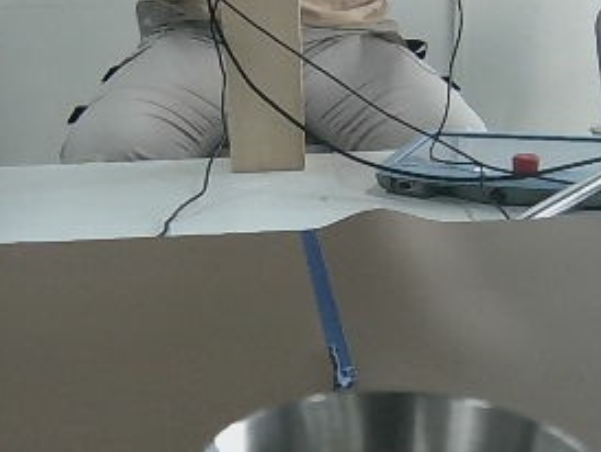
Query: I'd like to know the distance between the spot at (x=16, y=288) and the spot at (x=202, y=86). Measure in m.
Result: 0.98 m.
Query: Tell me the distance from the viewpoint to the spot at (x=202, y=86). Measure in m.
Result: 1.54 m.
Query: which is nearer, the spot at (x=547, y=363) or the spot at (x=312, y=80)
Result: The spot at (x=547, y=363).
Query: Judging by depth only, is the spot at (x=336, y=115) nearer to the viewer than the spot at (x=593, y=244)?
Result: No.
Query: Find the real distance, not the image one, between the spot at (x=593, y=244) and the spot at (x=336, y=134). Measure in m.
Result: 1.00 m.
Query: Say which is nearer to the lens: the spot at (x=16, y=288) or the spot at (x=336, y=134).
Result: The spot at (x=16, y=288).
Query: How far do you reckon the spot at (x=547, y=363) is from the spot at (x=312, y=80)? Measure in m.
Result: 1.20 m.
